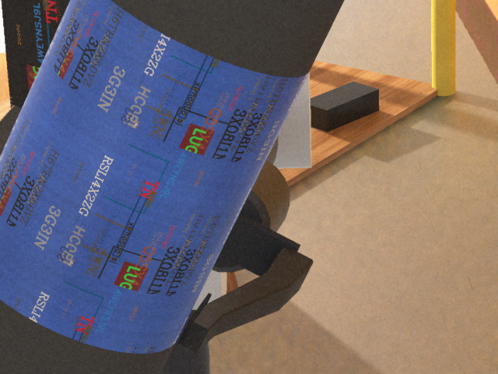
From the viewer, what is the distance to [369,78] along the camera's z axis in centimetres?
172.7

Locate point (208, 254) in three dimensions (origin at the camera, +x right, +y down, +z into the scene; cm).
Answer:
(-1.4, 2.4, 75.2)

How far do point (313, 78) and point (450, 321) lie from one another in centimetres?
44.4

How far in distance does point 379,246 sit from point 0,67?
496 mm

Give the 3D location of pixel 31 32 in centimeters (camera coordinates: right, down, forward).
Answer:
(-15.3, -10.8, 146.7)

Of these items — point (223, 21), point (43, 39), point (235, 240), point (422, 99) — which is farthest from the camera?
point (422, 99)

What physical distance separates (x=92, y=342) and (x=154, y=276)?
0.032 m

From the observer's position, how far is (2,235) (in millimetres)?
742

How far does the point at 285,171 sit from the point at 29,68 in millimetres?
209

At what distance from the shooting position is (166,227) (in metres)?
0.730

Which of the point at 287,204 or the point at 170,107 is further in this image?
the point at 287,204

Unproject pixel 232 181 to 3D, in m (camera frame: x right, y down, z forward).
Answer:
(-0.006, -0.002, 0.735)

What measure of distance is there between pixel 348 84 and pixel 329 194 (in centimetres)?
16.5

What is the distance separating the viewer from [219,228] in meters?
0.747

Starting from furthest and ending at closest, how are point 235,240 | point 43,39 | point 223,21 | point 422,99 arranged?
point 422,99
point 43,39
point 235,240
point 223,21

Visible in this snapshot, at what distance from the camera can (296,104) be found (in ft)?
3.470

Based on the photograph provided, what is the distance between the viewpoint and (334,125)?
1625 millimetres

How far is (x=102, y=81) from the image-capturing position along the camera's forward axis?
71.5 centimetres

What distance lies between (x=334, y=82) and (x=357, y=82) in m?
0.058

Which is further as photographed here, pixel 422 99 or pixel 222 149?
pixel 422 99

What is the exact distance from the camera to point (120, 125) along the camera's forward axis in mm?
715

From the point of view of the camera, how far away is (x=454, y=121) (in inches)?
64.89

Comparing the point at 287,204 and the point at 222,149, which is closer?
the point at 222,149
